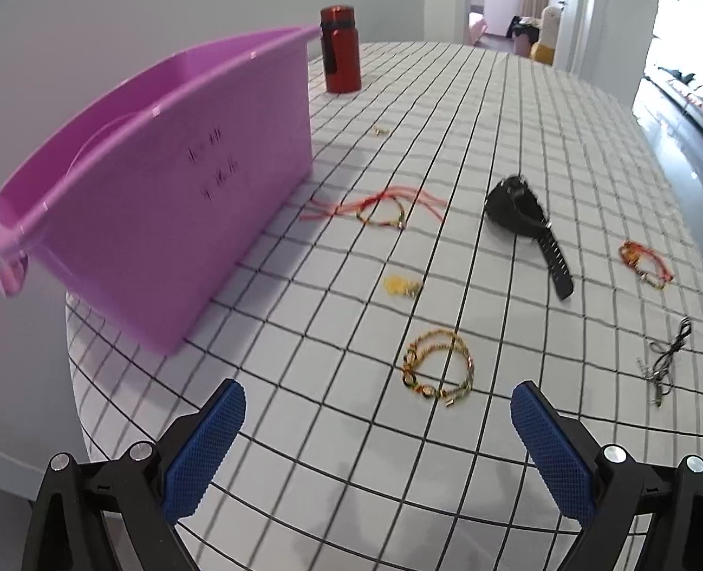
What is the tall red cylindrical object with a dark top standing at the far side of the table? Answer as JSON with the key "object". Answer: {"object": "bottle"}
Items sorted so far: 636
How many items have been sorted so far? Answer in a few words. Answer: 636 items so far
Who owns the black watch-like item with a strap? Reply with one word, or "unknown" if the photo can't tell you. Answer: Unknown
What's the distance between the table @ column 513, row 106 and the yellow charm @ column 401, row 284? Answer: That's roughly 19.2 inches.
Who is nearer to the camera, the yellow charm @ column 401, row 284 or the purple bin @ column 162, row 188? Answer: That's the purple bin.
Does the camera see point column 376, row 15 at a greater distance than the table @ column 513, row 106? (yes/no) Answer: yes
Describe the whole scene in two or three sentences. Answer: A white table surface with a black grid pattern holds several bracelets and cords, a small yellow item, and a black watch-like object with a strap. A large purple plastic bin stands on the left, with a red bottle behind it. Two gripper fingers with blue pads reach in from the bottom of the view, and a doorway is visible in the background.
